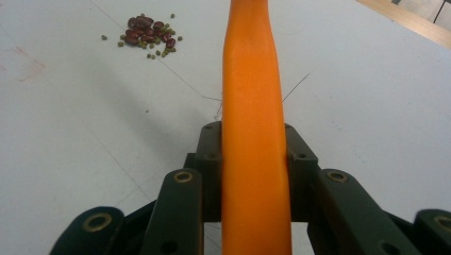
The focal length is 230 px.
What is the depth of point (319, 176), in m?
0.072
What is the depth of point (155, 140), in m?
0.189
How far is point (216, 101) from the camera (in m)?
0.216
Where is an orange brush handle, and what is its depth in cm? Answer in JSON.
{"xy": [255, 190], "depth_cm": 7.5}
